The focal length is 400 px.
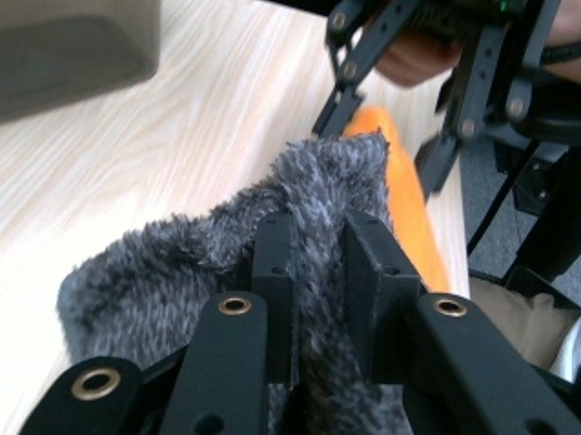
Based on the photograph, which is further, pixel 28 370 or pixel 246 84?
pixel 246 84

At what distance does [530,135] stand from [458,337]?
32.3 cm

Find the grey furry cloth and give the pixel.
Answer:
(197, 272)

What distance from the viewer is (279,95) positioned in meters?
0.35

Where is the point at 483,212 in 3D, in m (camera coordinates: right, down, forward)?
(0.612, -0.017, 1.264)

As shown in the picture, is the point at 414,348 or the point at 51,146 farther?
the point at 51,146

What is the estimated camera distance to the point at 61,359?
194 mm

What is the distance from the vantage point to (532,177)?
1.38 m

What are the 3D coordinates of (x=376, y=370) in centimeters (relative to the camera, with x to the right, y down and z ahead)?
(1.7, 3.1, 8.0)

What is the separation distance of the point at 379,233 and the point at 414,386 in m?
0.03

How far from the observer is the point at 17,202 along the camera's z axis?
0.24 m

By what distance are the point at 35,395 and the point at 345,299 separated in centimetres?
17.2

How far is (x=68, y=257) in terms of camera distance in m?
0.23

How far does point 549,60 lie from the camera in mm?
275

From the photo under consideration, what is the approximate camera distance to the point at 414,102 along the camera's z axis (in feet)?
1.25

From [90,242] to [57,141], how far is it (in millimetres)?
95

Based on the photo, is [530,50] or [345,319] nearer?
[345,319]

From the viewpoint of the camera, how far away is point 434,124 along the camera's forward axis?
0.37 metres
